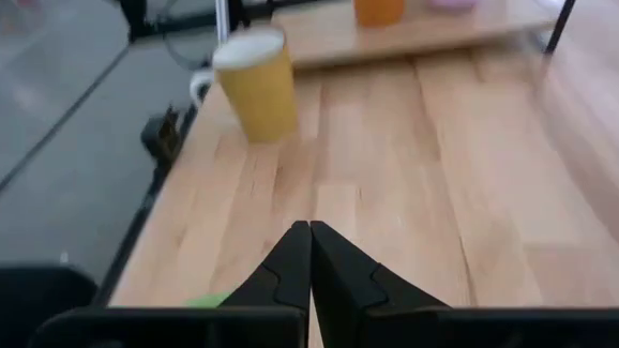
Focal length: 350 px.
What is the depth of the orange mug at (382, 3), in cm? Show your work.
Actual size ≈ 7.3 cm
Opposite edges: (353, 3), (403, 3)
Size in pixels = 403 − 353 = 50 px
Depth = focal length × actual size ÷ size in pixels = 350 × 7.3 ÷ 50 = 51.1 cm
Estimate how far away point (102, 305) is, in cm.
34.4
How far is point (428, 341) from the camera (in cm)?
4.1
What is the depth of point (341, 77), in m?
0.537
